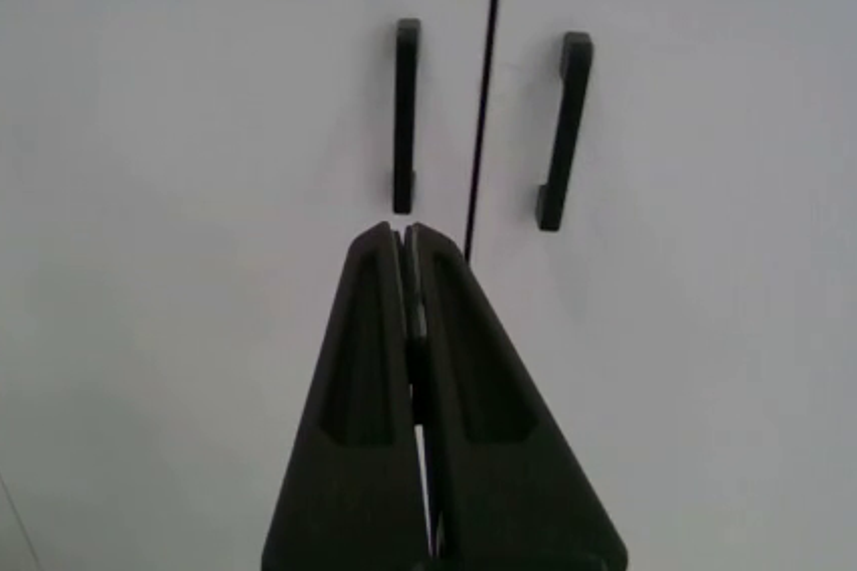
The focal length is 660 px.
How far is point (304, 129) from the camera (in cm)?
36.9
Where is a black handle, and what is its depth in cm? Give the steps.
Location: (576, 43)
Edges: (548, 231), (580, 32)
Apparent size = sqrt((580 - 548)^2 + (231 - 32)^2) = 202 px
Physical size ≈ 10.0 cm
Depth = focal length * physical size / apparent size = 660 * 10.0 / 202 = 32.7 cm
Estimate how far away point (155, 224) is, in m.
0.419
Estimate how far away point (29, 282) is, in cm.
45.9
